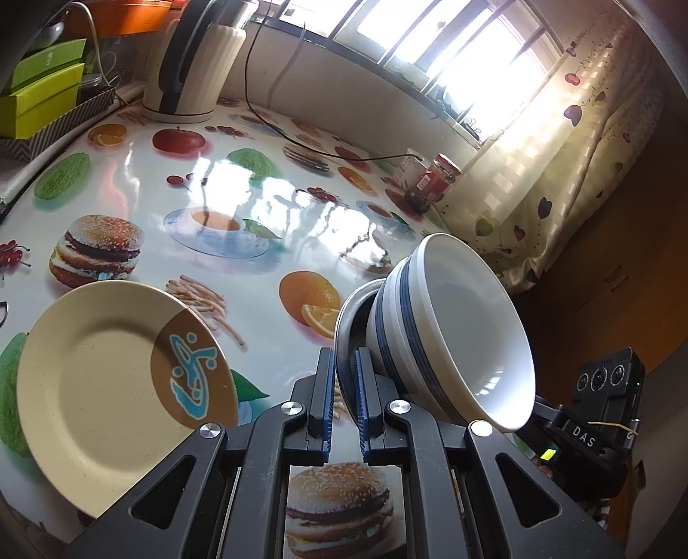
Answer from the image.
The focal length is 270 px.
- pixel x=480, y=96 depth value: 53.0 cm.
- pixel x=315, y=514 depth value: 13.4 cm.
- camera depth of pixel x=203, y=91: 28.6 cm.
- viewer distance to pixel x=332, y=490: 15.2 cm.
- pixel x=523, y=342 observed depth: 14.1 cm.
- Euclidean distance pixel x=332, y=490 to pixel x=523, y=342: 17.0 cm.
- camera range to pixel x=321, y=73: 46.6 cm.
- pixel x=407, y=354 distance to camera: 9.4 cm.
